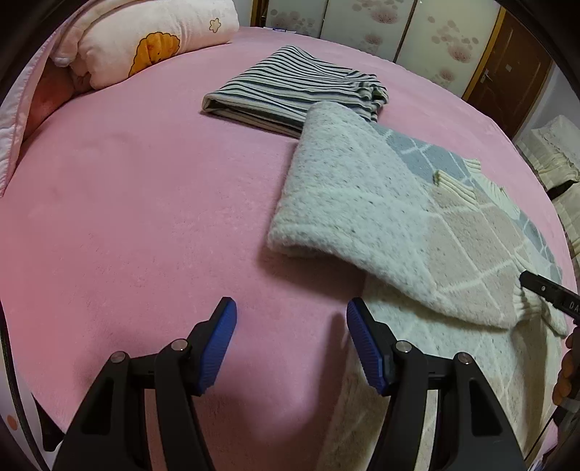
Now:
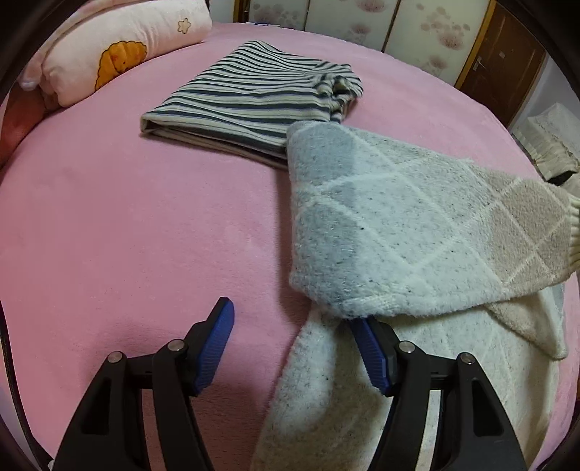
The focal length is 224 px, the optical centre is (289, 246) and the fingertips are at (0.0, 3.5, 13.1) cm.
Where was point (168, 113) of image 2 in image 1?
[233, 96]
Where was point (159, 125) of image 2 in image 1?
[223, 105]
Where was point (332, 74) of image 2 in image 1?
[368, 82]
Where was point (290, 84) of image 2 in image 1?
[335, 87]
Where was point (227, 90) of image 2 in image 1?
[281, 85]
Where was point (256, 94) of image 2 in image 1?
[308, 91]
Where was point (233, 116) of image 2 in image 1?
[292, 107]
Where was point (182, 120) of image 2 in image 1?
[248, 103]
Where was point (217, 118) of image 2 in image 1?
[279, 106]
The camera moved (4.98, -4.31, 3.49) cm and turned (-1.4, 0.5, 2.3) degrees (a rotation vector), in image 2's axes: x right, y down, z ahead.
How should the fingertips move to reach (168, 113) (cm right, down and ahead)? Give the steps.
Same point in image 1: (233, 96)
Lens distortion: too large to triangulate
Estimated depth ≈ 17.5 cm
Right of the camera ≈ -12.5 cm
Down from the camera ≈ -13.7 cm
From the fingertips = (right, down, depth) - fingertips = (-12.5, -13.7, 17.5) - (0.0, 3.5, 13.1) = (-12.5, -17.2, 4.4) cm
Between the fingers? no
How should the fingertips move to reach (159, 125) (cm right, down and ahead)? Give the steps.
Same point in image 1: (223, 105)
Lens distortion: too large to triangulate
Estimated depth ≈ 18.3 cm
Right of the camera ≈ -13.9 cm
Down from the camera ≈ -12.9 cm
From the fingertips = (right, down, depth) - fingertips = (-13.9, -12.9, 18.3) - (0.0, 3.5, 13.1) = (-13.9, -16.4, 5.2) cm
Between the fingers? no
